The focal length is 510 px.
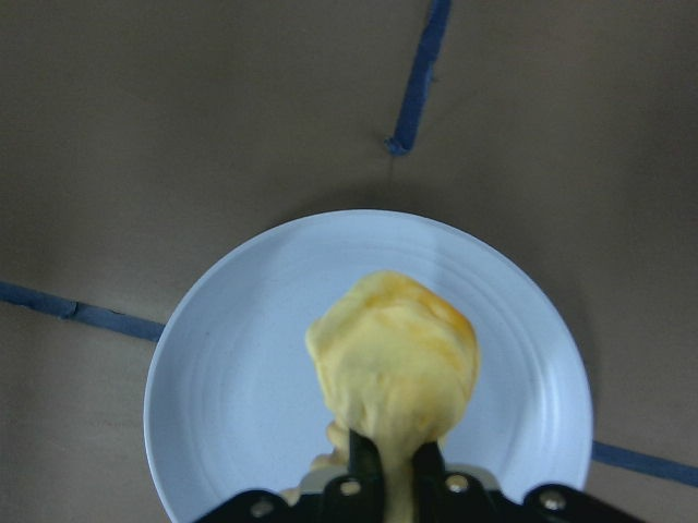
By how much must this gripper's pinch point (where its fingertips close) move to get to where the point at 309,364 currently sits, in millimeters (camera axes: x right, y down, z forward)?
(-32, -7, 89)

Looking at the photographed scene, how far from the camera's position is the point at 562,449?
0.233 metres

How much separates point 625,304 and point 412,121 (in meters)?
0.134

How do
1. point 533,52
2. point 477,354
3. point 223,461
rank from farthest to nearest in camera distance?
point 223,461, point 533,52, point 477,354

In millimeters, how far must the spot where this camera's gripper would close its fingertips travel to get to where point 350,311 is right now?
43

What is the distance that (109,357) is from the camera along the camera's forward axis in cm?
25.7

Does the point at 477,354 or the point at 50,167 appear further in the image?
the point at 50,167

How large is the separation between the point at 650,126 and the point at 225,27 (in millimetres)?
201

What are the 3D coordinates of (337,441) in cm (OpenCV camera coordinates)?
(-0.4, 5.3, 14.9)

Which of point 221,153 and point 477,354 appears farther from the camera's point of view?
point 221,153

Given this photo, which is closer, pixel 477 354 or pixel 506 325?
pixel 477 354

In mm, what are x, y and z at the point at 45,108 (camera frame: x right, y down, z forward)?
(-147, -74, 243)

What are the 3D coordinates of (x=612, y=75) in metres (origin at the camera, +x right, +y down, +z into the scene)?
(0.118, -0.085, 0.230)

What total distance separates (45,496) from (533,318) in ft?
0.877

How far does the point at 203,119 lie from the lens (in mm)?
240

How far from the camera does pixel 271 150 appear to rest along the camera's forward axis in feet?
0.789

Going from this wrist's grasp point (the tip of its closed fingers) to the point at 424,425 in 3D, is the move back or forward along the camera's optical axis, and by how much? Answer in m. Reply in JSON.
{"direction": "back", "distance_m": 0.030}

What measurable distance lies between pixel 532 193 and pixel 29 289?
25.1cm

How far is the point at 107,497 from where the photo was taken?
0.267 m

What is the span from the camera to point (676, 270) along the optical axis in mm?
239

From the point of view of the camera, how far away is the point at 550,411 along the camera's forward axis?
235 millimetres

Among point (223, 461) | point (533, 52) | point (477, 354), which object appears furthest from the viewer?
point (223, 461)

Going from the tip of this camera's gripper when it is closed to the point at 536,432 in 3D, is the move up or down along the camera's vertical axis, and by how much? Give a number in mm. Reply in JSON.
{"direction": "down", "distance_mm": 23}

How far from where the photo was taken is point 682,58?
0.746 ft

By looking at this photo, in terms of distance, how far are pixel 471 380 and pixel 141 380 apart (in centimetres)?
18.4

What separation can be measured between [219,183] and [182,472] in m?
0.139

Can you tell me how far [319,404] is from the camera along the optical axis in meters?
0.252
